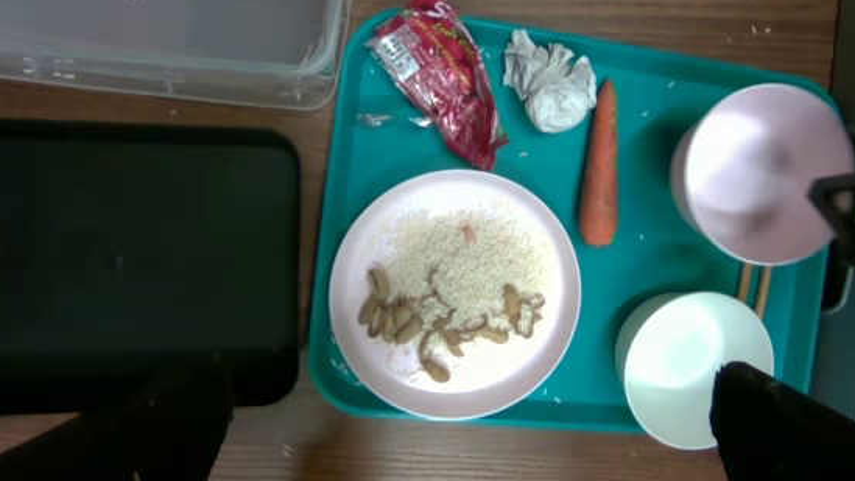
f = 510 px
Input: State which side of the image the white bowl seen at [695, 332] should be moved toward to align with the gripper.
Output: left
Input: Which lateral side of the red wrapper, as seen in the photo, are the fingertips on?
Output: right
Input: Right or left — which way should the gripper go to back away from the carrot?
Output: left
Input: Which way should the gripper move sideways to line up with the plate seen at [500, 371], left or right?
Output: right
Input: Measured against the teal tray seen at [661, 260], does the plate seen at [500, 371] sit left or right in the frame?
Output: left
